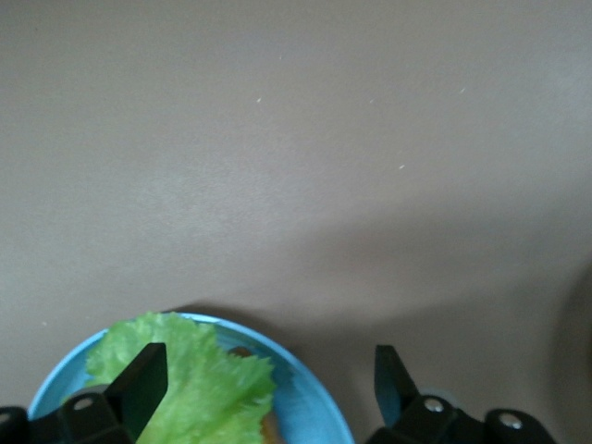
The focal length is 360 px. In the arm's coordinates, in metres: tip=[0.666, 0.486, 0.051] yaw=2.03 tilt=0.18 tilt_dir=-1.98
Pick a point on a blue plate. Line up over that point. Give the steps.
Blue plate: at (309, 415)
Where the gripper would land: (290, 324)
Error right in the picture ~ 0.012 m
Error up in the picture ~ -0.048 m
Picture right, in the arm's axes = (cos(yaw), sin(yaw)) = (cos(2.03), sin(2.03)) = (-0.443, 0.896)
Picture up, in the arm's axes = (-sin(yaw), cos(yaw)) = (-0.896, -0.443)
Move = error right * picture right + error up * picture up = 0.012 * (-0.443, 0.896) + (-0.048) * (-0.896, -0.443) = (0.038, 0.032) m
Target = tip + move = (0.666, 0.486) + (0.038, 0.032) = (0.704, 0.518) m
Distance to move = sqrt(0.038**2 + 0.032**2) = 0.050 m
Lined up before the move (within 0.02 m)? 0.050 >= 0.02, so no
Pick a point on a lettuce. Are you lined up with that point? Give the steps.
Lettuce: at (218, 397)
Where the gripper would land: (290, 324)
Error right in the picture ~ -0.033 m
Error up in the picture ~ -0.028 m
Picture right, in the arm's axes = (cos(yaw), sin(yaw)) = (cos(2.03), sin(2.03)) = (-0.443, 0.896)
Picture up, in the arm's axes = (-sin(yaw), cos(yaw)) = (-0.896, -0.443)
Move = error right * picture right + error up * picture up = -0.033 * (-0.443, 0.896) + (-0.028) * (-0.896, -0.443) = (0.040, -0.017) m
Target = tip + move = (0.666, 0.486) + (0.040, -0.017) = (0.706, 0.469) m
Distance to move = sqrt(0.040**2 + (-0.017)**2) = 0.043 m
Lined up (within 0.02 m)? 0.043 >= 0.02, so no
